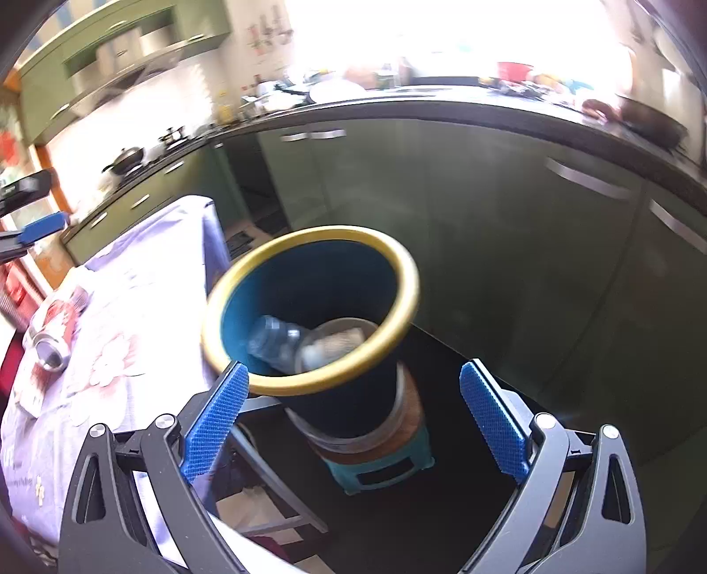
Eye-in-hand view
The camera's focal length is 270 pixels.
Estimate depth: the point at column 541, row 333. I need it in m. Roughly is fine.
0.50 meters

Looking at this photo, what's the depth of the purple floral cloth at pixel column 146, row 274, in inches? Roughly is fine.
12 inches

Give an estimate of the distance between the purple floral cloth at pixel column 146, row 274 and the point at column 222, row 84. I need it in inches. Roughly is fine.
97 inches

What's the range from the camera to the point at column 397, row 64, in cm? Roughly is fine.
76 centimeters

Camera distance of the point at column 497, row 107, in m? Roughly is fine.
0.30 meters

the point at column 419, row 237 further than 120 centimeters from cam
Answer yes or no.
No

